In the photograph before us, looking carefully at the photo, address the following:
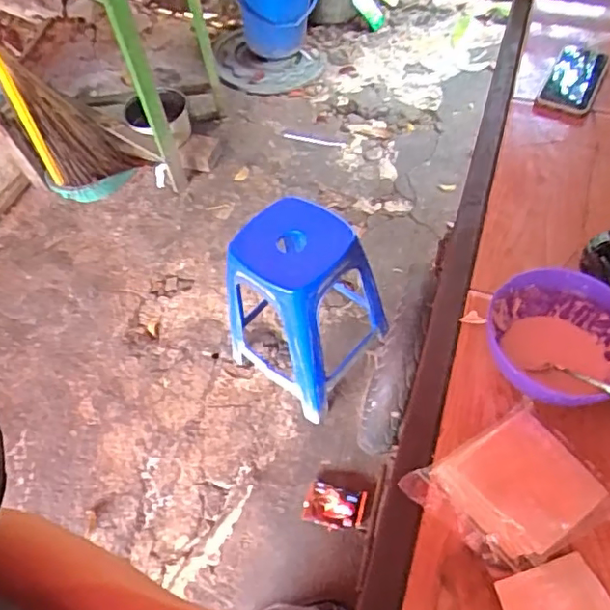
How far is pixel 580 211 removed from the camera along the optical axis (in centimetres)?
80.1

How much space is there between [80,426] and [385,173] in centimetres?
131.9

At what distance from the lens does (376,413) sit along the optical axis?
1.197 meters

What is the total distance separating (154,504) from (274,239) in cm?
72.5

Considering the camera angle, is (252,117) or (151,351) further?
(252,117)

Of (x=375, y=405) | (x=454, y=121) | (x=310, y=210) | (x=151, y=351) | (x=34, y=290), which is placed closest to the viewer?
(x=375, y=405)

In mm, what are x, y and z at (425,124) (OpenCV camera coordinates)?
(476, -716, 2300)

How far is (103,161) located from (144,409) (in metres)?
1.013

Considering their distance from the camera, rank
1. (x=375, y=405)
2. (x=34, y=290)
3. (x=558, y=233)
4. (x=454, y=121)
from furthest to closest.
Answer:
(x=454, y=121)
(x=34, y=290)
(x=375, y=405)
(x=558, y=233)

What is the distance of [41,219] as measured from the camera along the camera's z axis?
2.082m

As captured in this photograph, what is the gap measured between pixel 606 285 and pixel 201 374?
121.6cm

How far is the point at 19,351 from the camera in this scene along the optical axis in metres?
1.721

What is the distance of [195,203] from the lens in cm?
204.2

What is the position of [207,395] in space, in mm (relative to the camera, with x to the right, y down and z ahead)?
(-271, 249, 1606)

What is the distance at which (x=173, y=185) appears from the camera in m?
2.107

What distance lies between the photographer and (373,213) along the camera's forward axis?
202.1 cm

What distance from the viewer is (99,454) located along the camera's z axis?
152.9 cm

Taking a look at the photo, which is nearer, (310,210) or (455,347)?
(455,347)

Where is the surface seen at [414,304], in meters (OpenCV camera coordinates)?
(0.220, -0.001, 1.169)

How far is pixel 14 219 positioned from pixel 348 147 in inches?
48.96

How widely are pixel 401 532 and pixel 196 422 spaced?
1084 mm

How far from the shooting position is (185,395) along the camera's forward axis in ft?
5.300

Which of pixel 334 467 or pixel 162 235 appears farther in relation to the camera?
pixel 162 235
